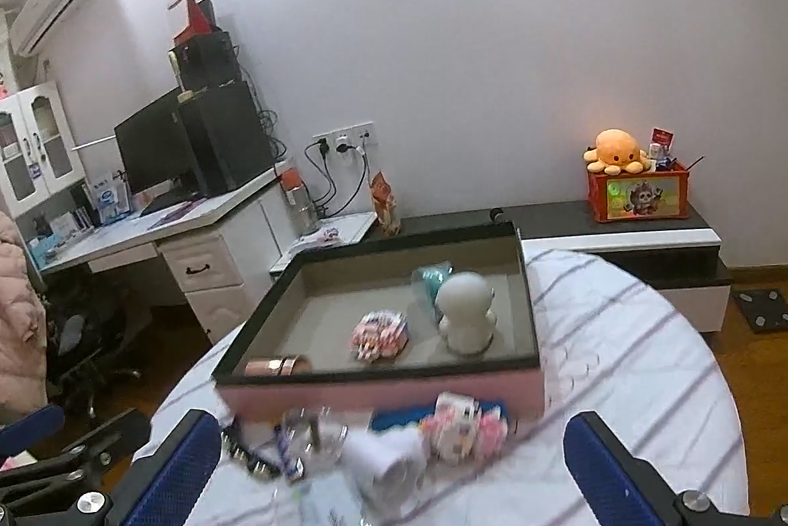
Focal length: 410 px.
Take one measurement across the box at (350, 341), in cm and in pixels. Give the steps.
Physical size: about 30.4 cm
Opposite edges: (222, 358), (533, 318)
Apparent size = sqrt((533 - 222)^2 + (358 - 318)^2) = 314 px
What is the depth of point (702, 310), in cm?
101.8
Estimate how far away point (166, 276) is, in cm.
221.1
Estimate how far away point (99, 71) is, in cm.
151.3
